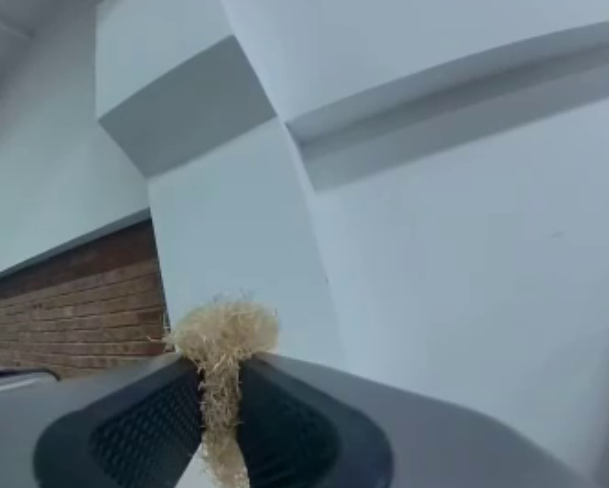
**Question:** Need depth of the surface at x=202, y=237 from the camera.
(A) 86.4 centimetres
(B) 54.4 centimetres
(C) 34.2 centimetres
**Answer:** (B)

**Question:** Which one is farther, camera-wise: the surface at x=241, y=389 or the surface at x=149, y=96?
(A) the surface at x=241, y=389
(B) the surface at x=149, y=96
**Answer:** (B)

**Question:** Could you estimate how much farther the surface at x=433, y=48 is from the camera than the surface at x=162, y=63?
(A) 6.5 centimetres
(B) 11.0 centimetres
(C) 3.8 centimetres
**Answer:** (A)

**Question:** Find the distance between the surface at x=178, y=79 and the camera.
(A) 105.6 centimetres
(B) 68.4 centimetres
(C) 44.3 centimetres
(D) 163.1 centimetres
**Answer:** (C)

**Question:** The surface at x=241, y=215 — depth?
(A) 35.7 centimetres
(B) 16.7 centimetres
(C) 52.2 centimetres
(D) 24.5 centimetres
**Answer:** (C)

